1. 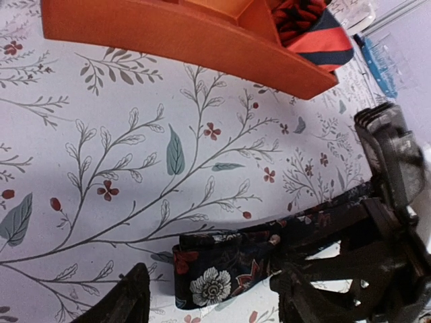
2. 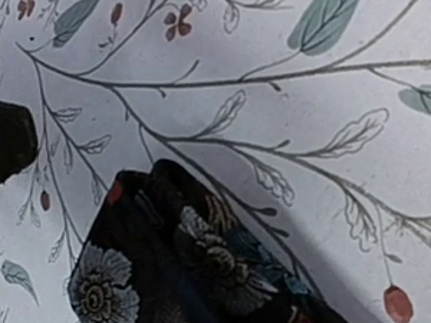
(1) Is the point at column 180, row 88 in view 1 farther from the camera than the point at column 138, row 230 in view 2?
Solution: Yes.
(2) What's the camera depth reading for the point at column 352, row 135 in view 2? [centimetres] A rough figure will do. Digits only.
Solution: 10
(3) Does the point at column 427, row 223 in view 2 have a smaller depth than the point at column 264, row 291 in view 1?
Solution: Yes.
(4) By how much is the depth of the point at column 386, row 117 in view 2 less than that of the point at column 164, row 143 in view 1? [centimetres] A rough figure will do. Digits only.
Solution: 5
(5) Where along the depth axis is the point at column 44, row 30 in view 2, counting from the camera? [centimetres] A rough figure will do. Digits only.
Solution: 20
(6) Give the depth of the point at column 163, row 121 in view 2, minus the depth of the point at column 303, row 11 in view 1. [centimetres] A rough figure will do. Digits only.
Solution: -4
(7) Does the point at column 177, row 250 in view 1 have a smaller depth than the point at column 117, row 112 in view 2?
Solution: Yes.
